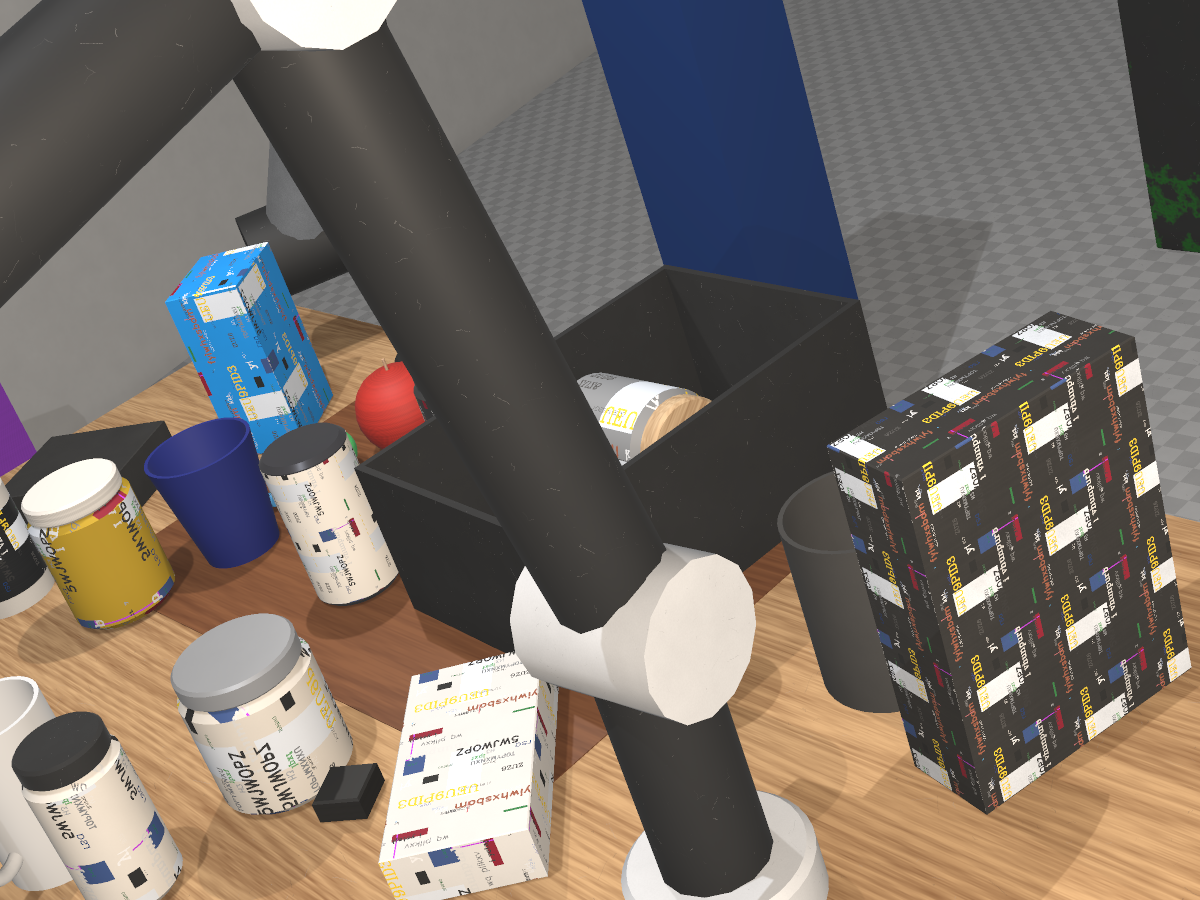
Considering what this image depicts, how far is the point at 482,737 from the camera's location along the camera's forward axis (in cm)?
102.4

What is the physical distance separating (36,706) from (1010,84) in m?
3.55

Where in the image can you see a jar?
(98, 544)

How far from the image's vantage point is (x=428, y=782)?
100.3cm

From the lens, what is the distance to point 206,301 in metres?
1.47

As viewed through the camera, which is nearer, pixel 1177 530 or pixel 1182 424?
pixel 1177 530

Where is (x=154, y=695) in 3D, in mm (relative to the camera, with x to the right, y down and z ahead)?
(-318, 175, 1248)

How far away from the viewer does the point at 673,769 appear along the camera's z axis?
0.82 meters

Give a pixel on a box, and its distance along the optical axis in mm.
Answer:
(250, 343), 1484 mm

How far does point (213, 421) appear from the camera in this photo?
1.39 meters

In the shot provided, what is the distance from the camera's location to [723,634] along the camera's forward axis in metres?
0.80

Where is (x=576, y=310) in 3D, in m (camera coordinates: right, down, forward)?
(-0.051, -0.304, 3.806)

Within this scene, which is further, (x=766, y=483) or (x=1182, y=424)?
(x=1182, y=424)

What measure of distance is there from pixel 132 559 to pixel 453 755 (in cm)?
42.4

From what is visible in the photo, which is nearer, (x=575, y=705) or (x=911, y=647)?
(x=911, y=647)

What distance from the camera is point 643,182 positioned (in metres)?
2.62

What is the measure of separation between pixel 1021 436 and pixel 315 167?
374mm

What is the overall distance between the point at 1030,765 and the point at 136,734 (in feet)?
2.05

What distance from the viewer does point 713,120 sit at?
2.43 meters
